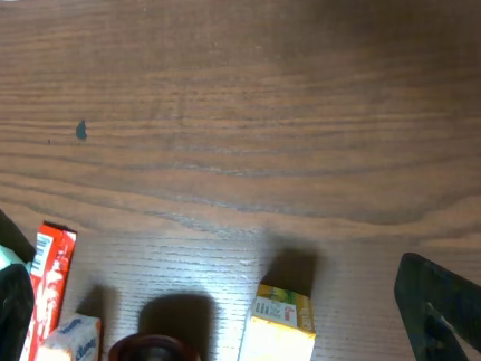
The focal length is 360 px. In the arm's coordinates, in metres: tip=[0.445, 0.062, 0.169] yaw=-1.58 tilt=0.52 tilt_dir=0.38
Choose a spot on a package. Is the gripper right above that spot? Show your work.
Package: at (279, 331)
Spot straight below the gripper: (257, 216)
Gap right in the image ~ 0.017 m
Gap up in the image ~ -0.059 m
Image right, in the arm's axes = (cos(yaw), sin(yaw)) = (cos(-1.58), sin(-1.58)) = (-0.009, -1.000)
Image up, in the arm's axes = (-sin(yaw), cos(yaw)) = (1.000, -0.009)
Move = gap right * image right + gap up * image up = 0.017 * (-0.009, -1.000) + (-0.059) * (1.000, -0.009) = (-0.059, -0.016) m
Goal = tip + move = (0.445, 0.062) + (-0.059, -0.016) = (0.386, 0.046) m
Distance to move = sqrt((-0.059)**2 + (-0.016)**2) = 0.061 m
Lined up (within 0.02 m)? 0.061 >= 0.02, so no
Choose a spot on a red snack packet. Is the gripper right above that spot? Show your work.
Red snack packet: at (54, 247)
Spot straight below the gripper: (257, 216)
Gap right in the image ~ -0.166 m
Gap up in the image ~ -0.030 m
Image right, in the arm's axes = (cos(yaw), sin(yaw)) = (cos(-1.58), sin(-1.58)) = (-0.009, -1.000)
Image up, in the arm's axes = (-sin(yaw), cos(yaw)) = (1.000, -0.009)
Move = gap right * image right + gap up * image up = -0.166 * (-0.009, -1.000) + (-0.030) * (1.000, -0.009) = (-0.029, 0.166) m
Goal = tip + move = (0.445, 0.062) + (-0.029, 0.166) = (0.416, 0.228) m
Distance to move = sqrt((-0.029)**2 + 0.166**2) = 0.169 m
Lined up (within 0.02 m)? 0.169 >= 0.02, so no
